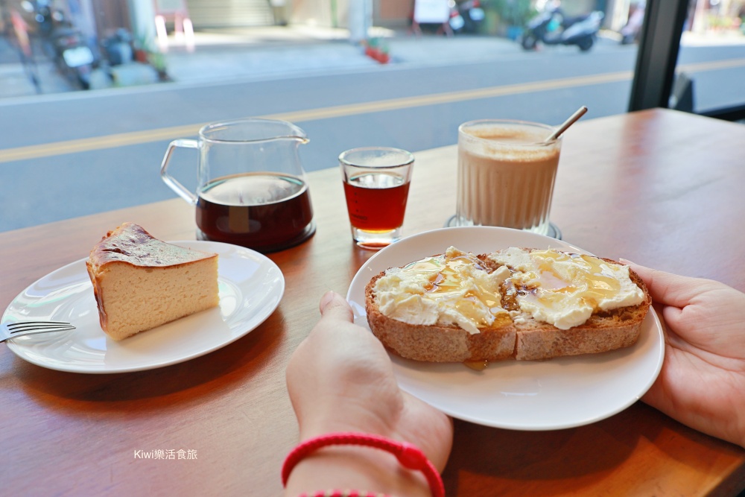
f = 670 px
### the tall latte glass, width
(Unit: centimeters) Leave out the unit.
8.3

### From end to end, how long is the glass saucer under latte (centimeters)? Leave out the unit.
10.4

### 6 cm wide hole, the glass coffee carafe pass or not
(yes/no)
No.

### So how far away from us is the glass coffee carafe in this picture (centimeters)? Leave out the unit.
56.6

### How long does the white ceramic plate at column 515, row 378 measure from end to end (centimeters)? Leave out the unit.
17.6

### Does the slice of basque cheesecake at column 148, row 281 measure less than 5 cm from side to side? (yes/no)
No.

